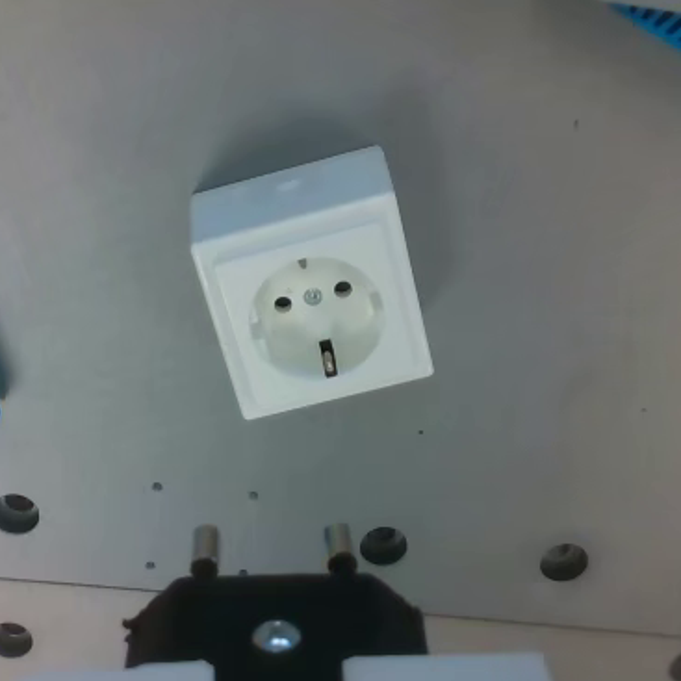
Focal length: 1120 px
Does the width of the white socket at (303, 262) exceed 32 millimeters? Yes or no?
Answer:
yes
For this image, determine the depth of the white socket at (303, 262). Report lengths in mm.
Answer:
324 millimeters
